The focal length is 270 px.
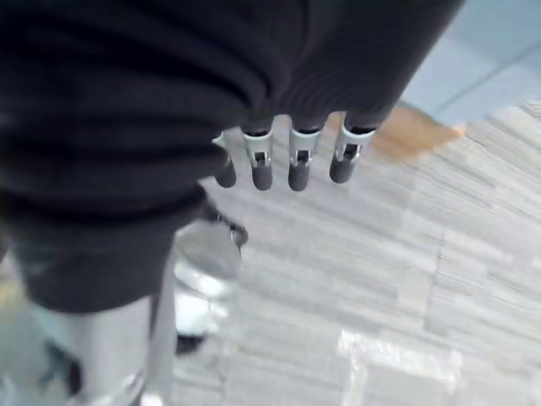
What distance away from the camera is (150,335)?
3.72 inches

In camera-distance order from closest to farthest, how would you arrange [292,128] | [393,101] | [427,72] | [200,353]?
1. [393,101]
2. [292,128]
3. [427,72]
4. [200,353]

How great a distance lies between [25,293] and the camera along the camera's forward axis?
0.074 meters

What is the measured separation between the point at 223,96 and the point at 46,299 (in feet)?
0.231

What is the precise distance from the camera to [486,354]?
68.7 cm

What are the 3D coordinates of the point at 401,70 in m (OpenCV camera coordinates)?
(0.041, -0.041, 0.076)

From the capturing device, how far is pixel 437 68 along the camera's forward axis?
369 millimetres

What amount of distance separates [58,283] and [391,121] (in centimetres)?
61.0

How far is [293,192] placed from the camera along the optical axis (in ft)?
1.958

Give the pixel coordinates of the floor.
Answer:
(422, 271)

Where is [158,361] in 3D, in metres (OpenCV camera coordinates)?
(-0.043, 0.064, 0.117)

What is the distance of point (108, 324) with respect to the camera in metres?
0.078

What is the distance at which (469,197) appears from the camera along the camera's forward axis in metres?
0.696

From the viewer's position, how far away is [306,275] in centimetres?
59.6

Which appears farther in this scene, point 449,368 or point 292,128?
point 449,368

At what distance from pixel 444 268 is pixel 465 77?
1.585ft

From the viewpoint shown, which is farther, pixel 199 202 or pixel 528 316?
pixel 528 316
